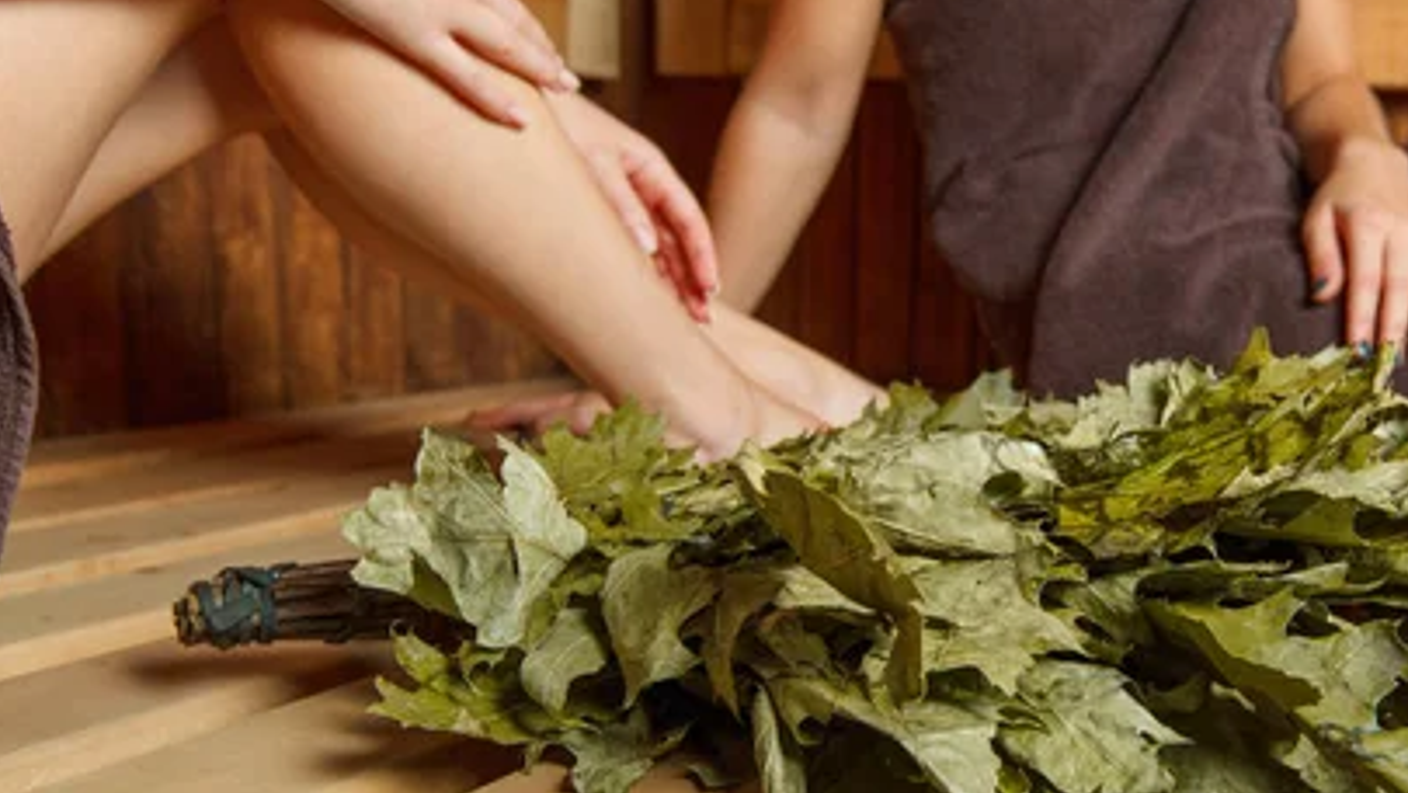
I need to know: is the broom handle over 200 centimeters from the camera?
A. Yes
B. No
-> B
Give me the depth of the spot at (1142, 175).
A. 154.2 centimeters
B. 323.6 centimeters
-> A
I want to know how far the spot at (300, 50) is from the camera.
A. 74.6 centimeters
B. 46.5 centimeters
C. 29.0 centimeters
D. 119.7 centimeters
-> D
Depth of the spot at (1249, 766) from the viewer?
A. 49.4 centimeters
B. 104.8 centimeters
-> B
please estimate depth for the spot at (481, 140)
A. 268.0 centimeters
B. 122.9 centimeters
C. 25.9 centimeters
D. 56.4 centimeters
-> B
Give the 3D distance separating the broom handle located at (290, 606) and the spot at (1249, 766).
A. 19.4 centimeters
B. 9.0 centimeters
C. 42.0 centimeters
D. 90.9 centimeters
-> C
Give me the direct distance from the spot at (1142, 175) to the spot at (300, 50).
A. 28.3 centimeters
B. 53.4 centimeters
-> B
